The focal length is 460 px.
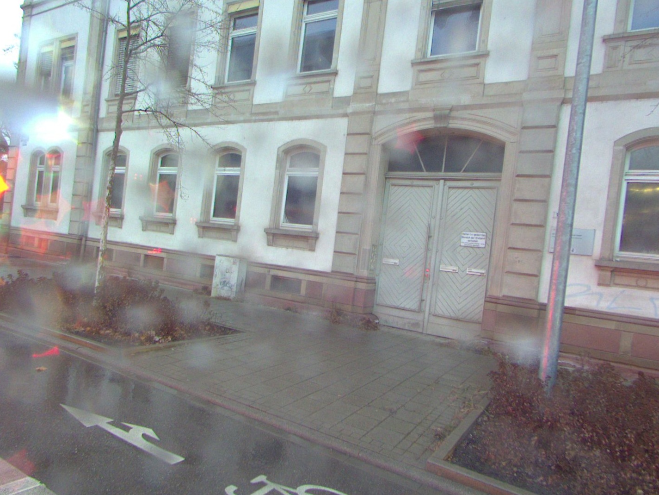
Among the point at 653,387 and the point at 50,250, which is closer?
the point at 653,387

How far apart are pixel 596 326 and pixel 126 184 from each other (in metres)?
13.0

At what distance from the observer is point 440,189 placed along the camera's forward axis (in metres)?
9.71

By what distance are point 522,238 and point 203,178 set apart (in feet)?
27.3

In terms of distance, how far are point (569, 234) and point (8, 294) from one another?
32.7 ft

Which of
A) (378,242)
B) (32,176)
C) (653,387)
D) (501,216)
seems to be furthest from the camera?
(32,176)

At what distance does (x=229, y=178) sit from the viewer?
39.7 feet

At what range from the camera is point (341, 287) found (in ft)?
33.0

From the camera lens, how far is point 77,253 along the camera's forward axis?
48.6ft

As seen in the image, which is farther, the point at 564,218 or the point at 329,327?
the point at 329,327

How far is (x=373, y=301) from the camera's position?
10.1 m

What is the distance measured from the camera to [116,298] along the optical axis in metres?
7.03

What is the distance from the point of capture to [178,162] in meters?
13.0

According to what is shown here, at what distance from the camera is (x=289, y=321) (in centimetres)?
1027

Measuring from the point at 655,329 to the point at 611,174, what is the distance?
8.18 ft

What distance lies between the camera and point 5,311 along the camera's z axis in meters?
7.26

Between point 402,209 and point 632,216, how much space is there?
13.6 ft

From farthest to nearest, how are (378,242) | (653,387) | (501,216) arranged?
(378,242), (501,216), (653,387)

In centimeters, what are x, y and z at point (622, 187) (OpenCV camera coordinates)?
(483, -95, 775)

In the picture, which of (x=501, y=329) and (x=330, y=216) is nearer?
(x=501, y=329)

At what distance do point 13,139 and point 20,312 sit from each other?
13260 millimetres

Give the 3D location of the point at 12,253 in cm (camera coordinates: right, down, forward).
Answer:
(-1202, 24, 1686)

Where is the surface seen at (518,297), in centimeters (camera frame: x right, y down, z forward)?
(339, 88, 830)
